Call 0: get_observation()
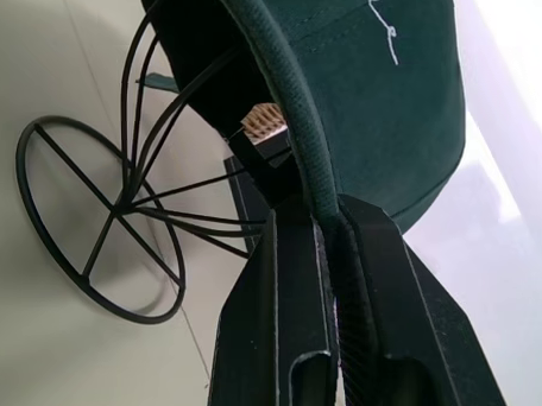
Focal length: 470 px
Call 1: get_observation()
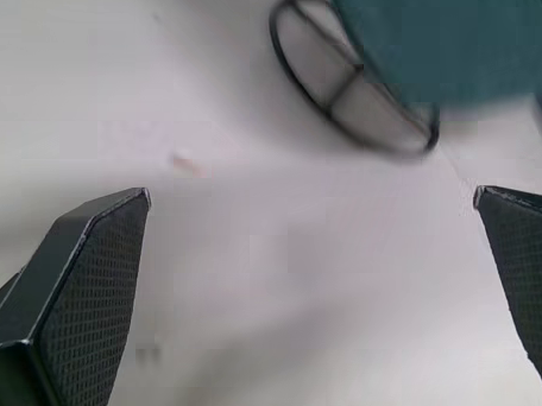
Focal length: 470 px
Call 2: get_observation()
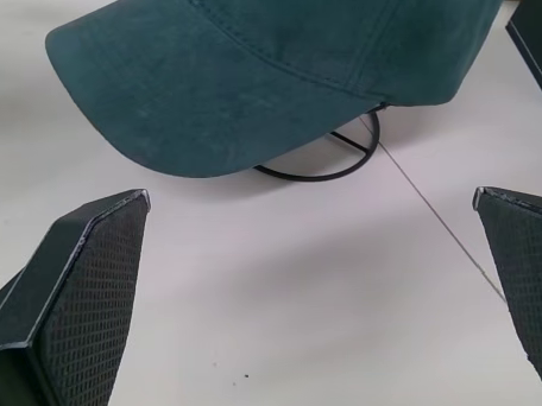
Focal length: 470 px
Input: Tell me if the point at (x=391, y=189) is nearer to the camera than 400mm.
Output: Yes
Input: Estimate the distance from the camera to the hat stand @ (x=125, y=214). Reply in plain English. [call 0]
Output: The image puts the hat stand @ (x=125, y=214) at a depth of 284mm.
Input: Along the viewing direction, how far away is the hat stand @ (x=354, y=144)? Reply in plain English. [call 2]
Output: As far as I can tell, the hat stand @ (x=354, y=144) is 336mm from the camera.
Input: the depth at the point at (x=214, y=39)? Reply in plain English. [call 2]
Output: The distance between the lens and the point at (x=214, y=39) is 251mm.
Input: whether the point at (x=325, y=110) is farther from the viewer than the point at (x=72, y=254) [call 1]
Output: Yes
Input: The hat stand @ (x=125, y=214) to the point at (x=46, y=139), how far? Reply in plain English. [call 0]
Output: The distance from the hat stand @ (x=125, y=214) to the point at (x=46, y=139) is 66mm.
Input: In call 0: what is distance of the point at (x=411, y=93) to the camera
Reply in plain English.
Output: In camera coordinates, the point at (x=411, y=93) has a depth of 170mm.
